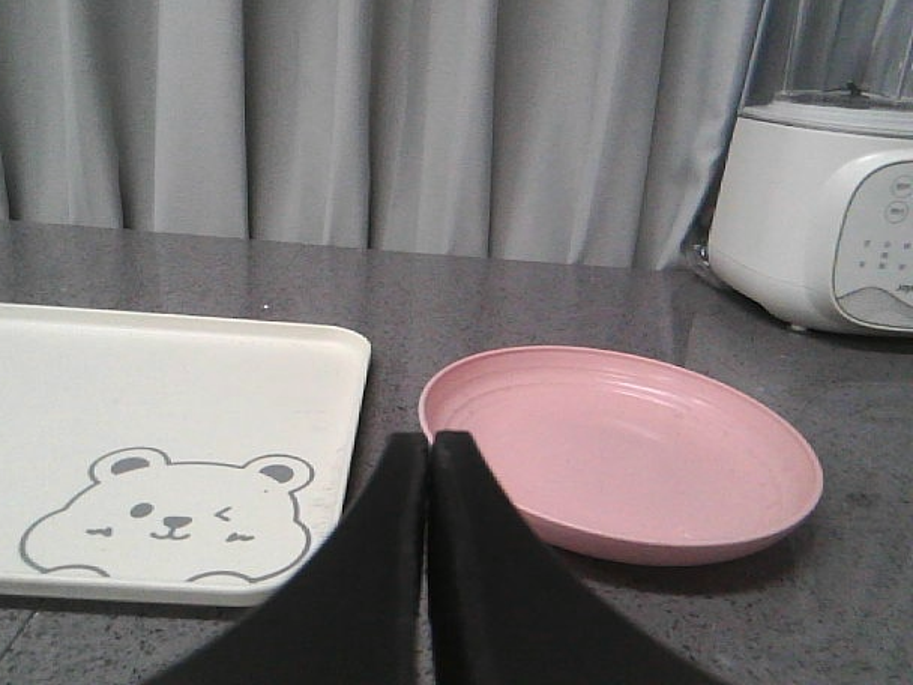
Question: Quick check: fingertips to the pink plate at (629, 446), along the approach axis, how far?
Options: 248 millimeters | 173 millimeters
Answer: 248 millimeters

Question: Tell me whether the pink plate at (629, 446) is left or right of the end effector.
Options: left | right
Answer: right

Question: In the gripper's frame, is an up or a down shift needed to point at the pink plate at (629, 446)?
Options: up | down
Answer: down

